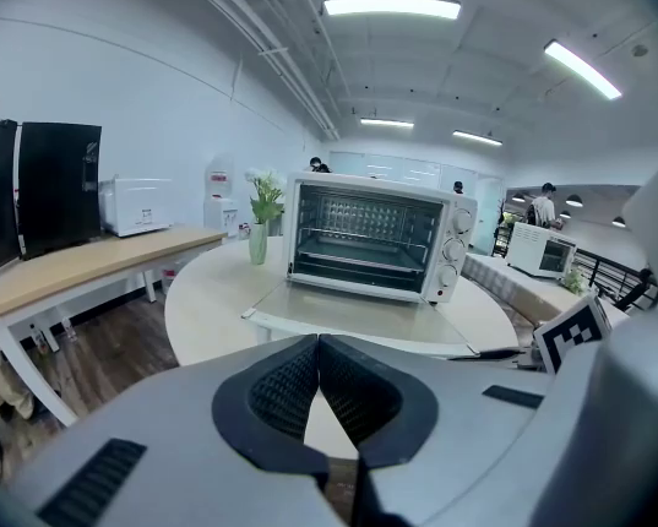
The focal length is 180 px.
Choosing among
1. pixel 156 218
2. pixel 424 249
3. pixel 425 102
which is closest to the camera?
pixel 424 249

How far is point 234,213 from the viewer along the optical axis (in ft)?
7.089

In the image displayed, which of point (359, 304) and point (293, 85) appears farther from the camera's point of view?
point (293, 85)

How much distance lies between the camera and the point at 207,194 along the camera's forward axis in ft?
6.312

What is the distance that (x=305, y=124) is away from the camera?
3.978 meters

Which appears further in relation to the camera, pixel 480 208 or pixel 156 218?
pixel 480 208

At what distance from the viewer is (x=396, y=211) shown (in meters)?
0.608

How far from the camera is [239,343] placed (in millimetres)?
286

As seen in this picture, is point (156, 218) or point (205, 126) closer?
point (156, 218)

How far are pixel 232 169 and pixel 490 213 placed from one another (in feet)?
22.572

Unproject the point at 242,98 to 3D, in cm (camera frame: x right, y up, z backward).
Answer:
(-124.3, 235.0, -190.0)

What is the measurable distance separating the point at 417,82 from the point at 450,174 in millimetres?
2805

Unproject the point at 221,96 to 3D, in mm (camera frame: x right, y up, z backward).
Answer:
(-1356, 2086, -1573)

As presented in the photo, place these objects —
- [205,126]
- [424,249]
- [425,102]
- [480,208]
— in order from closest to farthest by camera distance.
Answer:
[424,249] < [205,126] < [425,102] < [480,208]

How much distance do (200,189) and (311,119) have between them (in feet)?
13.442

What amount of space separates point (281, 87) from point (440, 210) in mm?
4113

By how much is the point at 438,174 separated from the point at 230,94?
5.622 m

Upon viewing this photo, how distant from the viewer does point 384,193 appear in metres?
0.370

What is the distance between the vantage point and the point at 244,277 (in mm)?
500

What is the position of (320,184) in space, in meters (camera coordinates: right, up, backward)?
(-0.018, 0.173, -0.383)

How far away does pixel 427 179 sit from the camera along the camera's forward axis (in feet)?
16.229

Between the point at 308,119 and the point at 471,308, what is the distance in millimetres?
5418

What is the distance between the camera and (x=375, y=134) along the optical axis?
16.090ft
